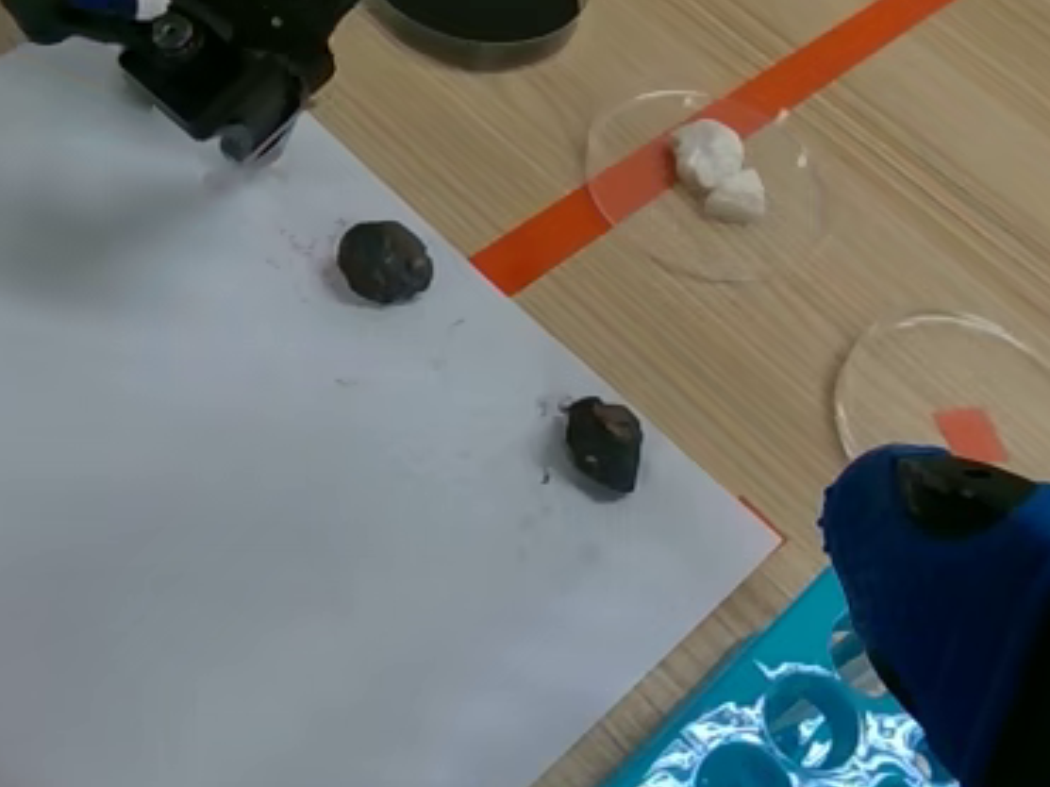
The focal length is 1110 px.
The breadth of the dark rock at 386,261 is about 3 cm.
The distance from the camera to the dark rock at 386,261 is 34 cm.
